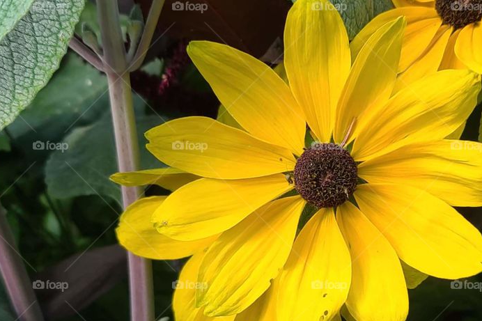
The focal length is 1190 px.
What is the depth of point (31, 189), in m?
0.42
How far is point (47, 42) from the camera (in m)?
0.26
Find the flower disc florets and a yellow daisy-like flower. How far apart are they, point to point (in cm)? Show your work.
Flower disc florets: at (325, 175), depth ~ 30.2 cm
Yellow daisy-like flower: at (317, 193), depth ~ 30.1 cm
Offset in the image plane ~ 0.5 cm
Depth offset = 30.2 - 30.1 = 0.1 cm
Straight-line distance = sqrt(offset in the image plane**2 + depth offset**2) = sqrt(0.5**2 + 0.1**2) = 0.5 cm
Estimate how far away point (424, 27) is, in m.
0.32
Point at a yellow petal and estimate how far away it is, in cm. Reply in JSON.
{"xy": [448, 171], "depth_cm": 29.5}
